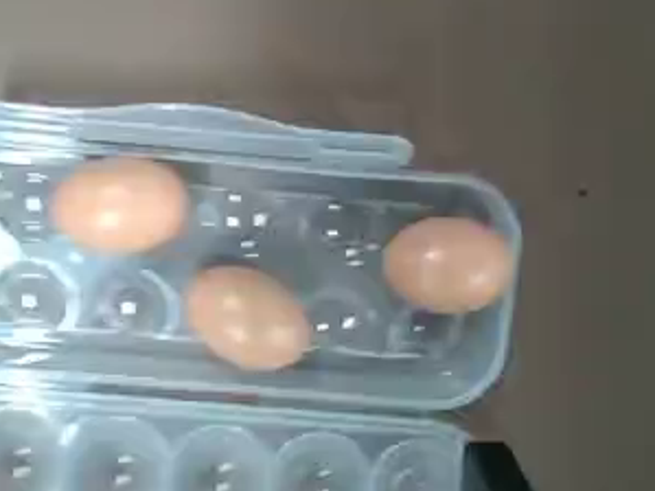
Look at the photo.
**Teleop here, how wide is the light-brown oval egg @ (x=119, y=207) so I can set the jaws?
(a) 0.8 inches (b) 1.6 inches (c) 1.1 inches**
b

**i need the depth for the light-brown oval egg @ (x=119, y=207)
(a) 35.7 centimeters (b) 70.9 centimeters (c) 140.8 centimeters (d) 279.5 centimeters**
a

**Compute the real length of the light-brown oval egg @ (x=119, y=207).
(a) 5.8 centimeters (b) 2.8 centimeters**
a

